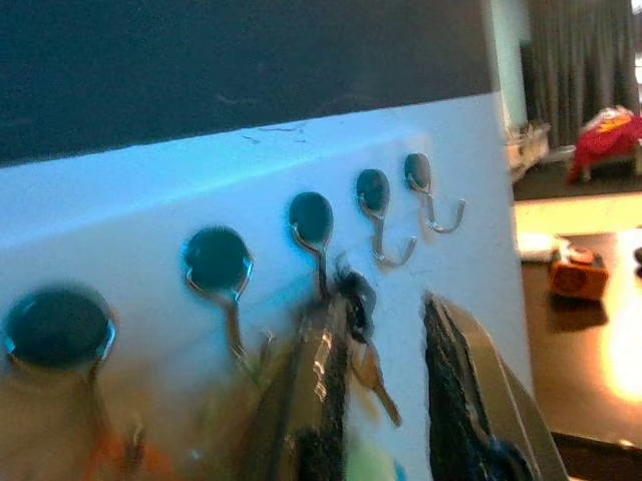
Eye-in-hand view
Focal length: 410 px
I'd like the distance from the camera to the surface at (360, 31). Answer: Its depth is about 19.1 cm.
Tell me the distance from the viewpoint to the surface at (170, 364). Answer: About 10.7 cm from the camera.
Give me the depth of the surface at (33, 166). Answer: That's 9.1 cm.
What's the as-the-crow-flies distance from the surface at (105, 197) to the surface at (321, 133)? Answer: Estimated: 8.8 cm.
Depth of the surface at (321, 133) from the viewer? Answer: Close to 16.3 cm.
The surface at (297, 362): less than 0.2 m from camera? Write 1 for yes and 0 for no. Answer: 1
